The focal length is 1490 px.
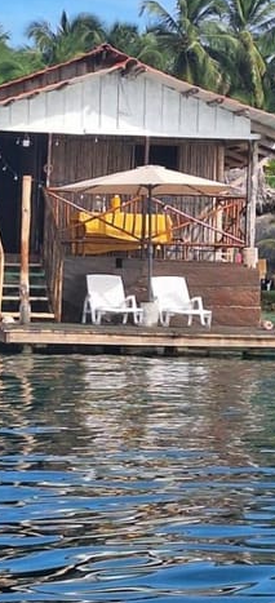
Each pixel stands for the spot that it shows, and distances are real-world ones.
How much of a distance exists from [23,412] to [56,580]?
738 cm

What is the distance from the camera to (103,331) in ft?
68.5

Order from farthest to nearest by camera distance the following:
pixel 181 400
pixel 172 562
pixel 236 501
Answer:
pixel 181 400 → pixel 236 501 → pixel 172 562

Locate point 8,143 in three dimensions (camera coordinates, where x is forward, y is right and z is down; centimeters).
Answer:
(3139, -273, -333)

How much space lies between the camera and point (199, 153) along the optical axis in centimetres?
2698

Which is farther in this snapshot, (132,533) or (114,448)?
(114,448)

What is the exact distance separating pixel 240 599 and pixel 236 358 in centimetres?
1616

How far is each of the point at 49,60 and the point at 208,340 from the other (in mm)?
32747

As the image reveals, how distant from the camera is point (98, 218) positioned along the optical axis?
23.7m

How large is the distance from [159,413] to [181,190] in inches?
407

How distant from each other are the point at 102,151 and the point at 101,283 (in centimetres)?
452

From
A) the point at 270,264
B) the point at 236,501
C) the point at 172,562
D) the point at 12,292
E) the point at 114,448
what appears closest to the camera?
the point at 172,562

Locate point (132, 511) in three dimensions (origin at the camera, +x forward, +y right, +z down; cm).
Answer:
(755, -3, 106)

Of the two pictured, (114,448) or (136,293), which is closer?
(114,448)

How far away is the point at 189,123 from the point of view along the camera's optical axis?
25898 millimetres

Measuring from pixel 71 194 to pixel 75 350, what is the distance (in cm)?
637

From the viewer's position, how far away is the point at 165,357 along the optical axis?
69.2ft

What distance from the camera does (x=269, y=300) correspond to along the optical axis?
4330 cm

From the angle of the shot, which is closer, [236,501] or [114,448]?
[236,501]

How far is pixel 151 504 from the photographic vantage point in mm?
7804

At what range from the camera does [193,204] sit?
1069 inches

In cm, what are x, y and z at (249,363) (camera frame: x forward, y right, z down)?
(2072, 156, 86)

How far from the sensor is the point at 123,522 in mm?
7227
